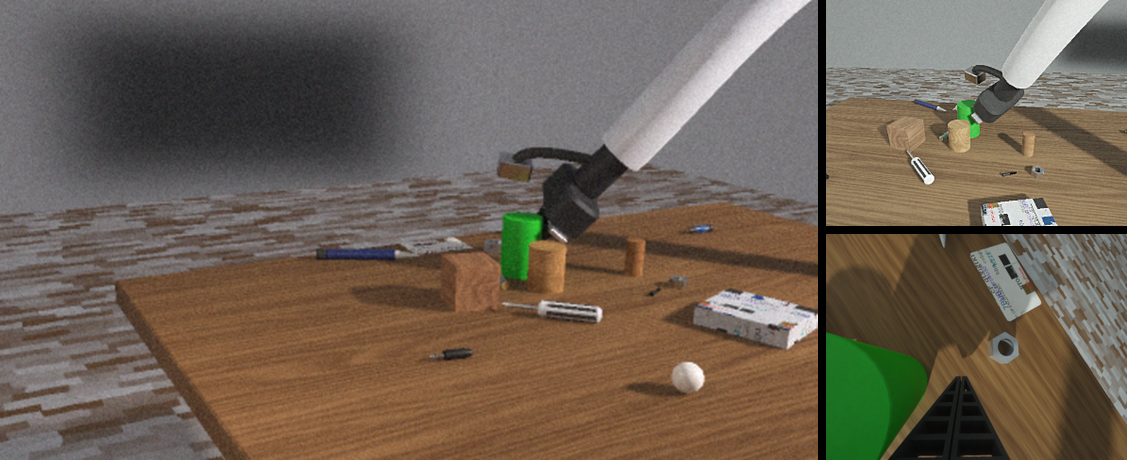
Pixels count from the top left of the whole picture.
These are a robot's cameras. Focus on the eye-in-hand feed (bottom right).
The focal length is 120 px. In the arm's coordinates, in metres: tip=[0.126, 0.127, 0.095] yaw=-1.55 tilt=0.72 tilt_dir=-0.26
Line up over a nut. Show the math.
Nut: pixel (1010, 347)
Where the gripper would land if lowered straight down: (959, 379)
Gap right in the image ≈ 0.049 m
Gap up in the image ≈ 0.030 m
Image right, in the arm's axes = (cos(yaw), sin(yaw)) = (cos(-1.55), sin(-1.55)) = (0.021, -1.000)
Image up, in the arm's axes = (-sin(yaw), cos(yaw)) = (1.000, 0.021)
Move = gap right × image right + gap up × image up = 0.049 × (0.021, -1.000) + 0.030 × (1.000, 0.021) = (0.031, -0.048) m
Target = tip + move = (0.126, 0.127) + (0.031, -0.048) = (0.157, 0.079) m
Distance to move = √(0.031² + (-0.048)²) = 0.057 m
Lined up before moving (within 0.02 m)? 0.057 ≥ 0.02, so no
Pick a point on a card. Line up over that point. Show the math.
Card: pixel (1006, 280)
Where the gripper would land if lowered straight down: (959, 379)
Gap right in the image ≈ 0.050 m
Gap up in the image ≈ 0.108 m
Image right, in the arm's axes = (cos(yaw), sin(yaw)) = (cos(-1.55), sin(-1.55)) = (0.021, -1.000)
Image up, in the arm's axes = (-sin(yaw), cos(yaw)) = (1.000, 0.021)
Move = gap right × image right + gap up × image up = 0.050 × (0.021, -1.000) + 0.108 × (1.000, 0.021) = (0.109, -0.048) m
Target = tip + move = (0.126, 0.127) + (0.109, -0.048) = (0.235, 0.079) m
Distance to move = √(0.109² + (-0.048)²) = 0.119 m
Lined up before moving (within 0.02 m)? 0.119 ≥ 0.02, so no
